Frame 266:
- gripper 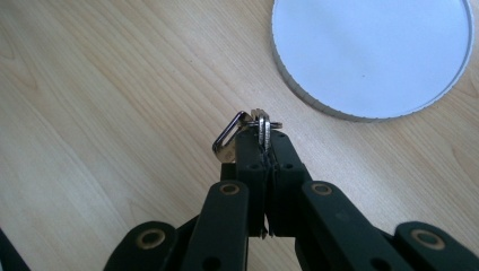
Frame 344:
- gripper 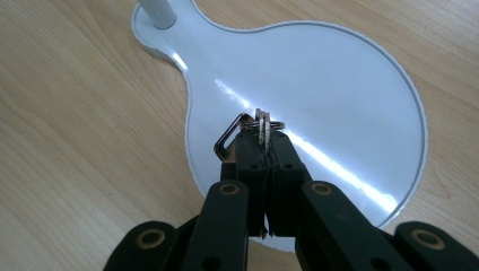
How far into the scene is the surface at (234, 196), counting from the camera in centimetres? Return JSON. {"value_cm": 7.0}
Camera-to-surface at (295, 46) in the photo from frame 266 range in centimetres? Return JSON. {"value_cm": 20.9}
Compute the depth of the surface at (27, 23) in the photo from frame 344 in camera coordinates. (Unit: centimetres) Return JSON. {"value_cm": 24.0}
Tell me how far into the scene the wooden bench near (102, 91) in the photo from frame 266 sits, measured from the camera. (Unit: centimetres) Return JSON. {"value_cm": 22.5}
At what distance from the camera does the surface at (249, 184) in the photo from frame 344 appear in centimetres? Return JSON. {"value_cm": 8.1}
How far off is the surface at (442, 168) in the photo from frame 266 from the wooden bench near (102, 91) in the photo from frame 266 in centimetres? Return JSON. {"value_cm": 30.4}
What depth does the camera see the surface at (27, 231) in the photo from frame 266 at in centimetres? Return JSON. {"value_cm": 21.1}
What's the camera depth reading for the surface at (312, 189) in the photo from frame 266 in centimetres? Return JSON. {"value_cm": 7.3}
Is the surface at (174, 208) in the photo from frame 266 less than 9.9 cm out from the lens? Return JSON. {"value": false}
